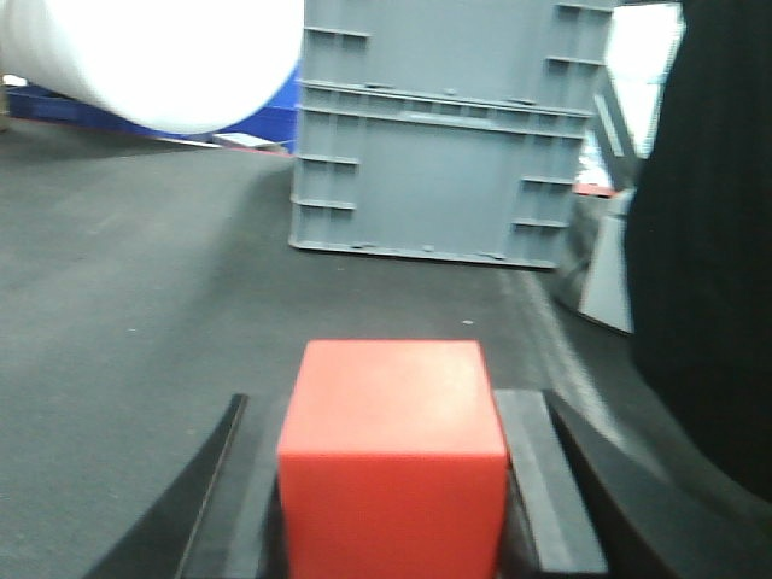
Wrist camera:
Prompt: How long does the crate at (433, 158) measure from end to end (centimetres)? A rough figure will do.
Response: 38 centimetres

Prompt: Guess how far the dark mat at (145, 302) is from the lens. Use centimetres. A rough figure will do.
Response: 66 centimetres

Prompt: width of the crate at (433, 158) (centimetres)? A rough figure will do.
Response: 22 centimetres

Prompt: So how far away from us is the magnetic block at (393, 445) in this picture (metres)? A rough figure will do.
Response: 0.09 metres

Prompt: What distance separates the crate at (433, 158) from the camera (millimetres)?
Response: 815 millimetres

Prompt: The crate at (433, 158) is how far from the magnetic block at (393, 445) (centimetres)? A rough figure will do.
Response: 75 centimetres

